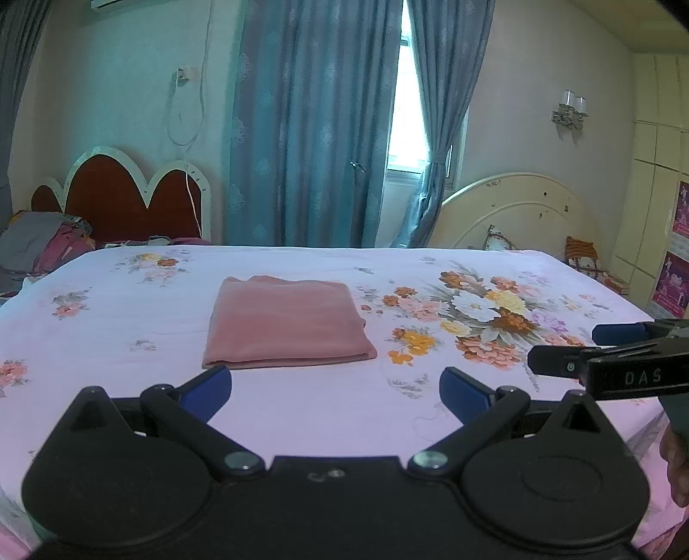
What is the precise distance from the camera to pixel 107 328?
1.524 feet

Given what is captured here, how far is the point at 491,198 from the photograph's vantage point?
185.7 cm

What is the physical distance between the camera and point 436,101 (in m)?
1.507

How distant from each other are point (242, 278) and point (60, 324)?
1.418 feet

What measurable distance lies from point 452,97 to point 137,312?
1861mm

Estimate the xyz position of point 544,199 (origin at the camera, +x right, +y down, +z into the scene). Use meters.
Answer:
(1.520, -0.677, 1.894)

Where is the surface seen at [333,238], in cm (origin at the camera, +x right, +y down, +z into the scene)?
(-0.6, -31.2, 182.1)

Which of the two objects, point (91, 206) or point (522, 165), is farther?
point (522, 165)

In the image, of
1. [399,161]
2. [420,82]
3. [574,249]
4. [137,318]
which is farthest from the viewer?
[574,249]

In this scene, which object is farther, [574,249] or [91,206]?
[574,249]

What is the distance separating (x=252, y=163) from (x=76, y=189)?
1171mm

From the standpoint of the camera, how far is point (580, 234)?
80.11 inches

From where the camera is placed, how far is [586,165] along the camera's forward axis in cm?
182.7

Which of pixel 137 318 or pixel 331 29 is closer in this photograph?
pixel 137 318

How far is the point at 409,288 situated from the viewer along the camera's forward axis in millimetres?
744

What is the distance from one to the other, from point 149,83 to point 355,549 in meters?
2.139

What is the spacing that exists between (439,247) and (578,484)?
2.026 metres

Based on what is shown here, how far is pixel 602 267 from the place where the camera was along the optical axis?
2.178m

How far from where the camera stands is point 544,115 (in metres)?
1.657

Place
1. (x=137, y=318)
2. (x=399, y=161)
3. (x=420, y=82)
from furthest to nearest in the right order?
(x=399, y=161) → (x=420, y=82) → (x=137, y=318)

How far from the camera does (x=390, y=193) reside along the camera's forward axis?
1816 mm

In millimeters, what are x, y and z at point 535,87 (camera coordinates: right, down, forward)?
(1393, -1430, 1558)

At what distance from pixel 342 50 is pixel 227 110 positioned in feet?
2.323
